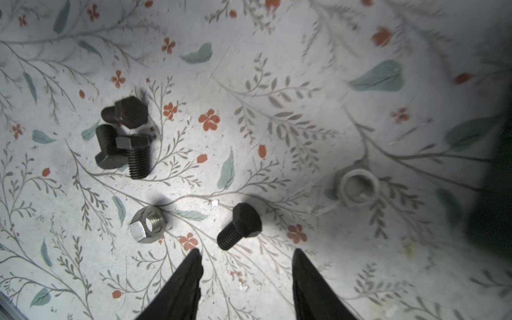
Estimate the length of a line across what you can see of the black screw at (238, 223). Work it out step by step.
Actual span ~ 3.2 cm
Endpoints: (219, 233), (258, 214)
Span in the image = sqrt((258 - 219)**2 + (233 - 214)**2) = 43 px
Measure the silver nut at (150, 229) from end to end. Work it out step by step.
Actual span ~ 2.6 cm
Endpoints: (139, 210), (157, 240)
Span in the image = sqrt((157 - 139)**2 + (240 - 210)**2) = 35 px
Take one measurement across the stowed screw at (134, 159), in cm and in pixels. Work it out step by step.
Actual span ~ 3.4 cm
Endpoints: (132, 135), (137, 178)
Span in the image = sqrt((137 - 132)**2 + (178 - 135)**2) = 43 px
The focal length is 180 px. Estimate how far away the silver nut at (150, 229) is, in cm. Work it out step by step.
Depth = focal length * actual span / span in the image = 180 * 2.6 / 35 = 13.4 cm
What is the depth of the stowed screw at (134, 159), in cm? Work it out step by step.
Depth = focal length * actual span / span in the image = 180 * 3.4 / 43 = 14.2 cm
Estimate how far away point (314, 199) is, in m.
0.129
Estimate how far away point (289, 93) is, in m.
0.130
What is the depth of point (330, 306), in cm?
6.1
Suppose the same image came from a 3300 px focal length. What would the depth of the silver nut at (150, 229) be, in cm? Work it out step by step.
Depth = focal length * actual span / span in the image = 3300 * 2.6 / 35 = 245.1 cm
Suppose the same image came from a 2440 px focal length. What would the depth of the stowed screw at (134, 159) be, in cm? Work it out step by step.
Depth = focal length * actual span / span in the image = 2440 * 3.4 / 43 = 192.9 cm
